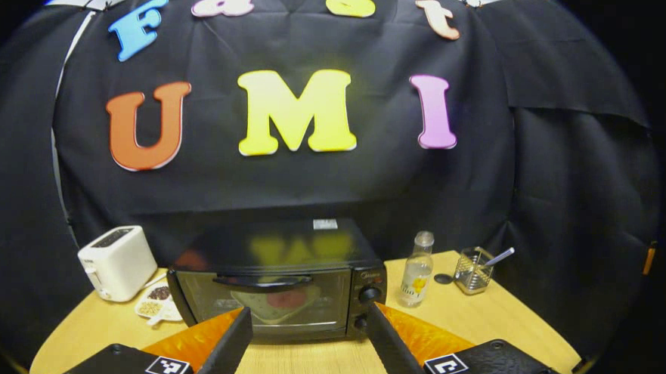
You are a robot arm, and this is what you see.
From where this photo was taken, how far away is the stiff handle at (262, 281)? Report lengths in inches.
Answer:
I'd estimate 11.0 in.
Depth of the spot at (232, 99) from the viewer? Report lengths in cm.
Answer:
61.9 cm.
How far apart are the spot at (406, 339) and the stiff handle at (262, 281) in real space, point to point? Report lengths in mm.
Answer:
Straight line: 233 mm.
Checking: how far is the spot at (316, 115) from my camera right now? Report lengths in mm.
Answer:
That's 679 mm.
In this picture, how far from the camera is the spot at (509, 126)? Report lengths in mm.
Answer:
Looks like 802 mm.
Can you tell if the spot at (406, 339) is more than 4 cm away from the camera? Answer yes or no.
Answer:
yes
